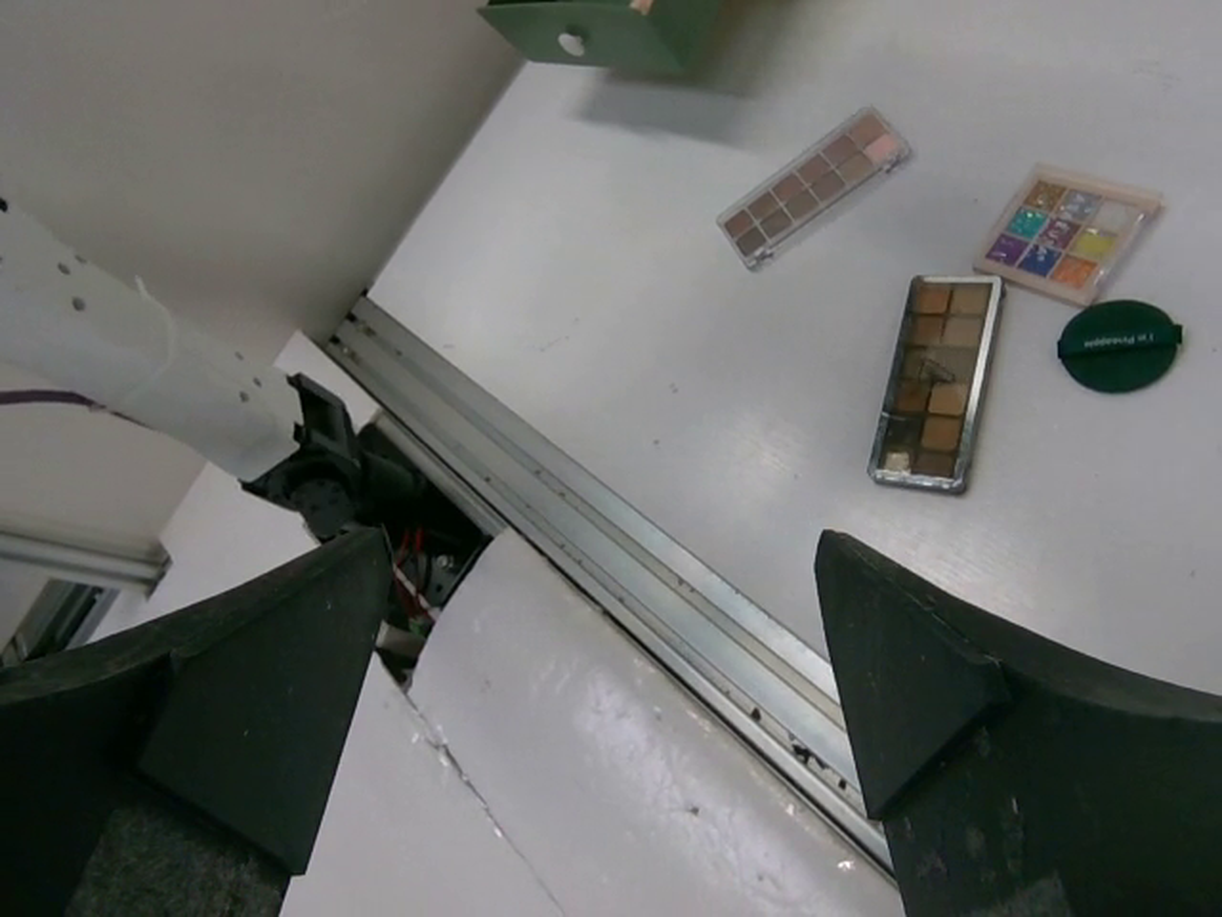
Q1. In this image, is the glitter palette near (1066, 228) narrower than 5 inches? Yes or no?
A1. Yes.

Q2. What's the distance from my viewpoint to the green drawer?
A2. 20.2 inches.

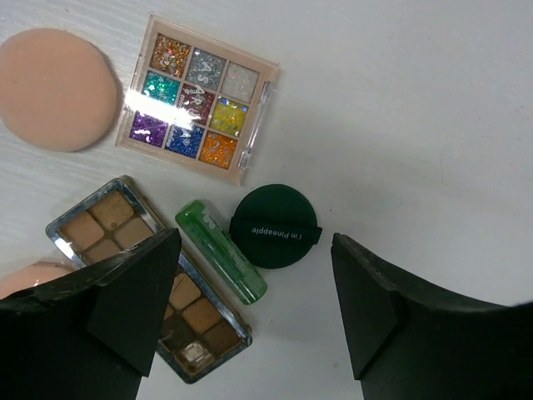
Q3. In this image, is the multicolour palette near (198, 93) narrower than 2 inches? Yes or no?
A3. No.

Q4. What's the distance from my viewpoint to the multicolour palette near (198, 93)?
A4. 6.9 inches.

